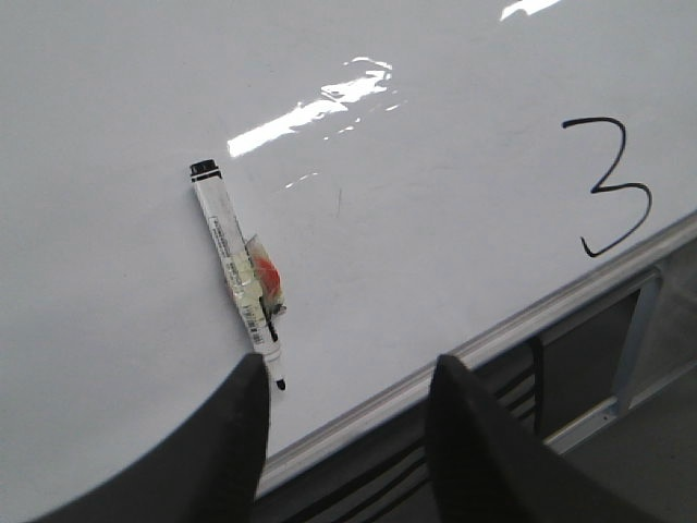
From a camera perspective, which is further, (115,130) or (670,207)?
(670,207)

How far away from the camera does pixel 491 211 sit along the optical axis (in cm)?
35.5

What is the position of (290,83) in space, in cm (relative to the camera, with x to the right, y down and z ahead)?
(-3.4, -9.0, 30.8)

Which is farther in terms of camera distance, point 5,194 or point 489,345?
point 489,345

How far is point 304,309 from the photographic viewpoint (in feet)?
1.090

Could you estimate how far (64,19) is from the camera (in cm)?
27.5

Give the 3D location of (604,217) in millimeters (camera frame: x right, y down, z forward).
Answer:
(179, -16, 378)

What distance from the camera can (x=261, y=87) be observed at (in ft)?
0.998

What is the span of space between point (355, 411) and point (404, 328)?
0.206ft

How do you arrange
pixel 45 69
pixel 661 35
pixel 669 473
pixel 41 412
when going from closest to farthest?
pixel 45 69 → pixel 41 412 → pixel 661 35 → pixel 669 473

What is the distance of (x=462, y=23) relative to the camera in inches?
12.95

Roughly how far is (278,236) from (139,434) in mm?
140

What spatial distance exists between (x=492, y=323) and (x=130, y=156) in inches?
9.91

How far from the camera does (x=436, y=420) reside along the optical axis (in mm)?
104

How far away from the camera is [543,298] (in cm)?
37.6

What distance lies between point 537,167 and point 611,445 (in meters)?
0.977

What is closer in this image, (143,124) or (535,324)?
(143,124)

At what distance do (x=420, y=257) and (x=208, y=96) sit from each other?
0.161 meters

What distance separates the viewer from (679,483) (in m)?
1.039

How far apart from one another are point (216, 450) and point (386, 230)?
0.269 meters

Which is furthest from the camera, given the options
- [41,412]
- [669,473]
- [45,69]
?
[669,473]

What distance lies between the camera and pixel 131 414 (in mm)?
314

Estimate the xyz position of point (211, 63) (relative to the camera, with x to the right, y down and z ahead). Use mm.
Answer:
(-75, -96, 294)
